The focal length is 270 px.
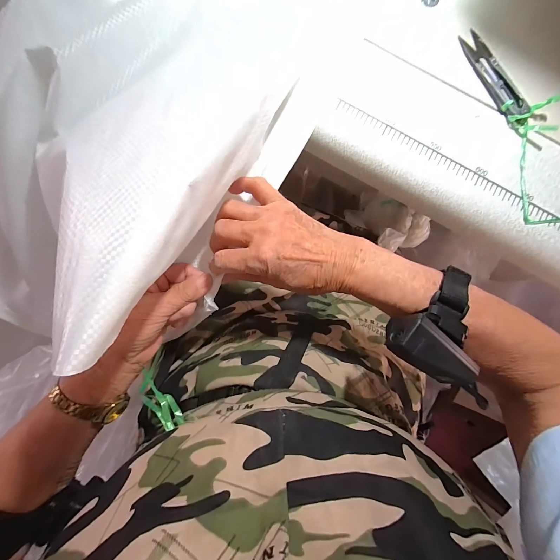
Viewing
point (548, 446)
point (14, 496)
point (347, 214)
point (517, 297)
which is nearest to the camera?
point (548, 446)

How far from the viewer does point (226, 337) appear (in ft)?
1.125

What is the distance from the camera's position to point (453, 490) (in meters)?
0.188

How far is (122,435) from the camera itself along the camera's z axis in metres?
0.312

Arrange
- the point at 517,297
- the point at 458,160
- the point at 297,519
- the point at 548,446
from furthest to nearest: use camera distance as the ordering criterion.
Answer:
the point at 517,297 → the point at 458,160 → the point at 548,446 → the point at 297,519

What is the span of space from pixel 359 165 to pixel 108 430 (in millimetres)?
401

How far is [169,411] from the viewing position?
23.9cm

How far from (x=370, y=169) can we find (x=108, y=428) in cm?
40.5

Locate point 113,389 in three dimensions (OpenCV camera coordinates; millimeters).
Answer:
(-143, 94, 233)

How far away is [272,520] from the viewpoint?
0.149m

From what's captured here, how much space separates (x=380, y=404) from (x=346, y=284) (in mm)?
160

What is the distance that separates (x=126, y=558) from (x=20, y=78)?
0.326 m

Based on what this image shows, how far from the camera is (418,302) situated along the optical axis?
0.746 feet

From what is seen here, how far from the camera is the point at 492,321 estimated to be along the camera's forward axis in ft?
0.713

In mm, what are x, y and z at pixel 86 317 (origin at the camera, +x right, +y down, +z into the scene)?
(-78, 15, 109)

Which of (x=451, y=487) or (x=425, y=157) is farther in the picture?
(x=425, y=157)

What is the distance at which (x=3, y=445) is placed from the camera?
0.691 ft

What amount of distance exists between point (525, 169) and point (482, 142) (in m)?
0.048

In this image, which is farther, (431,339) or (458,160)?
(458,160)

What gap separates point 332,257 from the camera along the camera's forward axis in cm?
23.5

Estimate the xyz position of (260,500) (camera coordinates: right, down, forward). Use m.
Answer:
(-0.011, 0.127, 0.156)

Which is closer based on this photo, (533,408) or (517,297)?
(533,408)

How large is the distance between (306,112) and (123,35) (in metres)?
0.154
